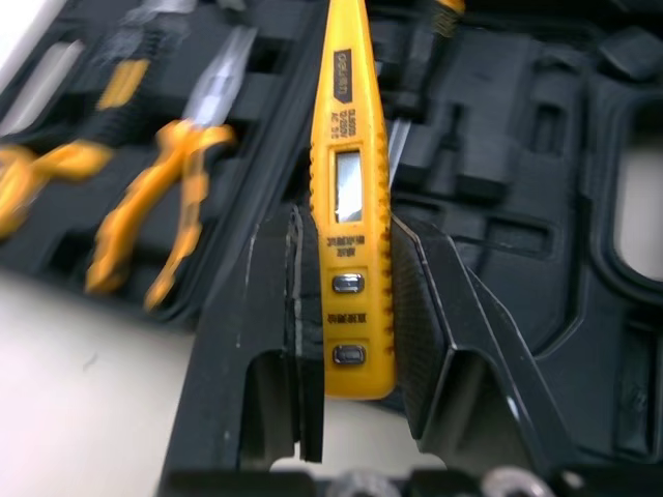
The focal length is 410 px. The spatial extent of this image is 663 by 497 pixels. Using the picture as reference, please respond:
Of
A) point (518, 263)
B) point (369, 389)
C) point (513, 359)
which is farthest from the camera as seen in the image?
point (518, 263)

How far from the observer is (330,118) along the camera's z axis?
0.307 ft

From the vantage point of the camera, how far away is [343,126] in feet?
0.30

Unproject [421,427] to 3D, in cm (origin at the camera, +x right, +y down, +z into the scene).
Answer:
(1.5, 3.0, 6.7)

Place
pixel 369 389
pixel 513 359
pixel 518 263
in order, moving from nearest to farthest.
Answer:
pixel 513 359 < pixel 369 389 < pixel 518 263

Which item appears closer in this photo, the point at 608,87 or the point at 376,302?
the point at 376,302

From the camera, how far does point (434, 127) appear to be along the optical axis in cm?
21.4

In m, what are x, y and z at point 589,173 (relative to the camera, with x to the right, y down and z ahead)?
(0.120, -0.034, 0.187)

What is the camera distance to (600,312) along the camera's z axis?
0.16 meters

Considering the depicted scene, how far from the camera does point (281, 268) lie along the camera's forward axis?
0.07 meters

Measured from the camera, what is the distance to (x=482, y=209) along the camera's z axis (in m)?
0.19

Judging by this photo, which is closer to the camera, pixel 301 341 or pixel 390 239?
pixel 301 341

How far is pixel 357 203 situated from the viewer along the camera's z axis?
8.6 centimetres

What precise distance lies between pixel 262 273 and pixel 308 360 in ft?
0.05

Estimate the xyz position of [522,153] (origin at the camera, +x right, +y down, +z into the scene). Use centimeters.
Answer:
(9.3, -4.6, 19.9)

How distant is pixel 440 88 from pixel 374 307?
181mm

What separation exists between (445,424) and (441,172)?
0.515ft

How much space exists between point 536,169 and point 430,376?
0.17 metres

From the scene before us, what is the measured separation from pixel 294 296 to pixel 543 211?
0.524ft

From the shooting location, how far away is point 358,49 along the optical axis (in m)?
0.10

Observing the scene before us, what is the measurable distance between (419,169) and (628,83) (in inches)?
4.58

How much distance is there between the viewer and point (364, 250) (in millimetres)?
83

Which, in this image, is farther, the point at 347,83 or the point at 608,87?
the point at 608,87
